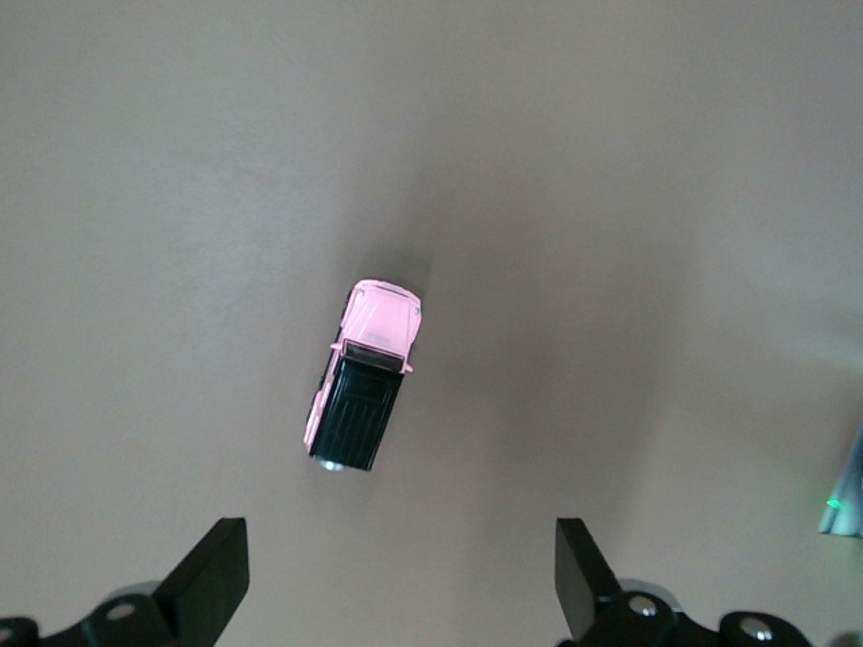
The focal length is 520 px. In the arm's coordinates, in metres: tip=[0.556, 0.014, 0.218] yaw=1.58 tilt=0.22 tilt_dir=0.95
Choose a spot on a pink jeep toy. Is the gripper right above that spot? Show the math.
Pink jeep toy: at (363, 391)
Spot straight below the gripper: (370, 366)
Gap right in the image ≈ -0.005 m
Gap up in the image ≈ -0.015 m
Image right, in the arm's axes = (cos(yaw), sin(yaw)) = (cos(1.58), sin(1.58)) = (-0.009, 1.000)
Image up, in the arm's axes = (-sin(yaw), cos(yaw)) = (-1.000, -0.009)
Move = gap right × image right + gap up × image up = -0.005 × (-0.009, 1.000) + (-0.015) × (-1.000, -0.009) = (0.015, -0.005) m
Target = tip + move = (0.556, 0.014) + (0.015, -0.005) = (0.571, 0.009) m
Distance to move = √(0.015² + (-0.005)²) = 0.016 m
Lined up (within 0.02 m)? 0.016 < 0.02, so yes
